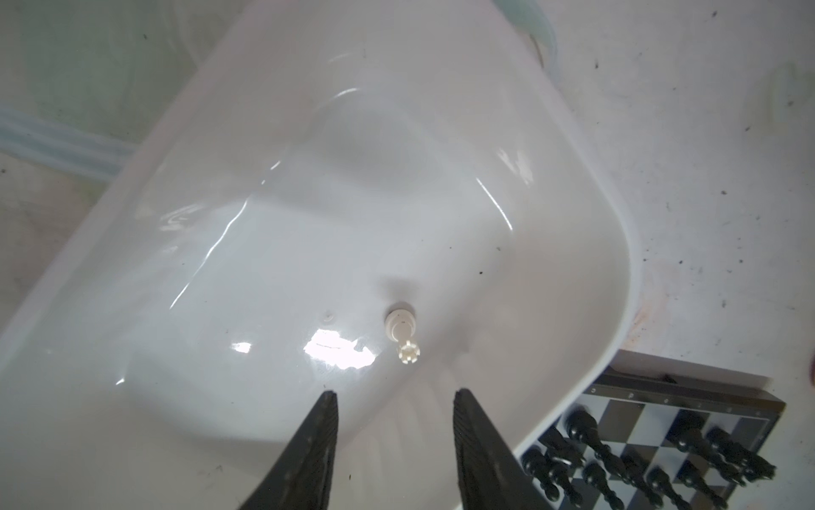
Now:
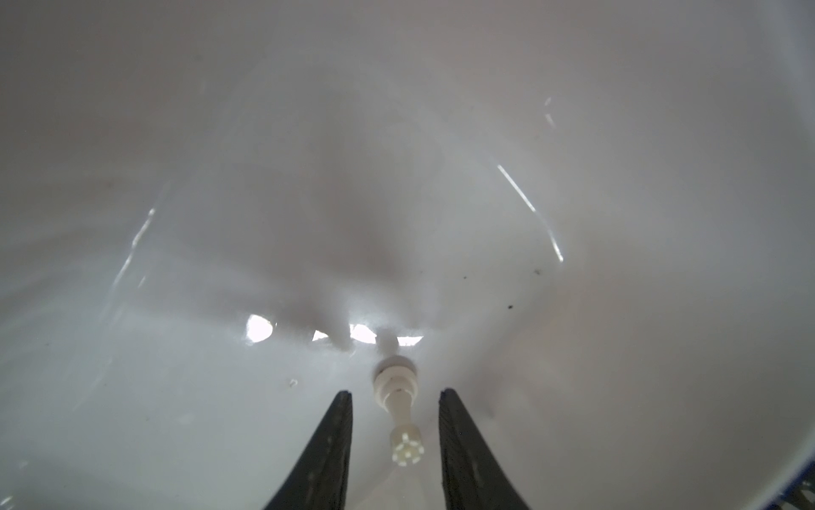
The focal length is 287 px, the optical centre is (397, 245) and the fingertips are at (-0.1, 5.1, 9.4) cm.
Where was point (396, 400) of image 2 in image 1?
[401, 329]
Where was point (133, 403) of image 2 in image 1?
[219, 317]
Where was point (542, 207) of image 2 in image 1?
[501, 204]
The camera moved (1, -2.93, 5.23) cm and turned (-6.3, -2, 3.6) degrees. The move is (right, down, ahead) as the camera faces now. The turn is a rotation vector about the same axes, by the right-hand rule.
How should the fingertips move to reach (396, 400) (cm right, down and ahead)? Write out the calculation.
In image 1: (401, 329)
Lens distortion: small
With the camera's turn undone = (401, 329) rotated by (6.3, 2, -3.6) degrees = (415, 295)
Parallax in y = 295 - 400 = -105 px
Pixels from centre = 295 - 245 = 50 px
Depth = (focal length × move down - pixels from centre × move ahead) / parallax = (287 × (-2.93) - 50 × 5.23) / (-105) = (-840.91 - 261.5) / (-105) = -1102.41 / (-105) = 10.5 cm
Right of the camera ≈ 0.0 cm
Down from the camera ≈ 5.3 cm
From the fingertips = (right, down, depth) - fingertips = (0.0, 5.3, 10.5) - (-0.1, 5.1, 9.4) = (0.1, 0.2, 1.1) cm
Would closing now pinch that exact spot? maybe
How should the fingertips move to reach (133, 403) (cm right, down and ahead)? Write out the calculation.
In image 1: (219, 317)
Lens distortion: small
With the camera's turn undone = (219, 317) rotated by (6.3, 2, -3.6) degrees = (240, 293)
Parallax in y = 293 - 403 = -110 px
Pixels from centre = 293 - 245 = 48 px
Depth = (focal length × move down - pixels from centre × move ahead) / parallax = (287 × (-2.93) - 48 × 5.23) / (-110) = (-840.91 - 251.04) / (-110) = -1091.95 / (-110) = 9.9 cm
Right of the camera ≈ -9.1 cm
Down from the camera ≈ 5.1 cm
From the fingertips = (right, down, depth) - fingertips = (-9.1, 5.1, 9.9) - (-0.1, 5.1, 9.4) = (-9.0, 0.0, 0.5) cm
Would closing now pinch that exact spot? no
